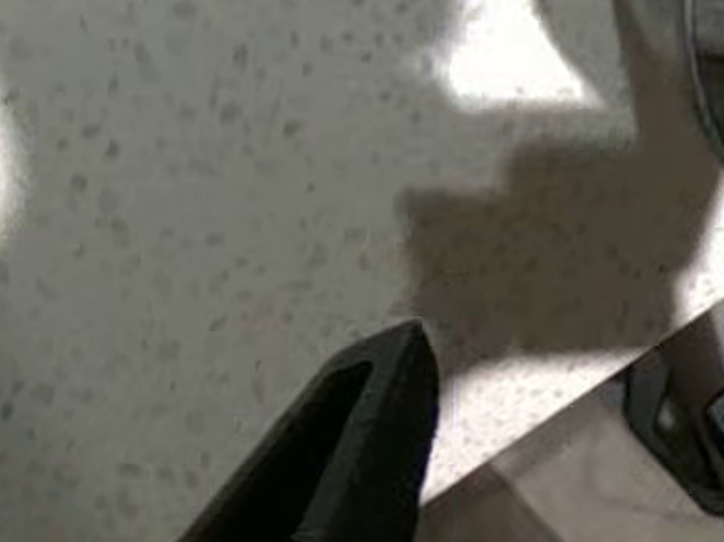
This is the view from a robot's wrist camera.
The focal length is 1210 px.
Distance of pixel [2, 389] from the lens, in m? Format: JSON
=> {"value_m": 0.287}
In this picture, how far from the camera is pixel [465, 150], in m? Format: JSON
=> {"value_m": 0.268}
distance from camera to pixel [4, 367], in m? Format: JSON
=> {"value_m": 0.285}
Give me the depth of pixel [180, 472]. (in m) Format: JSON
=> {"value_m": 0.294}
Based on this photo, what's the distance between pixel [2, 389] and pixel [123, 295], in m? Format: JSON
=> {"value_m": 0.034}
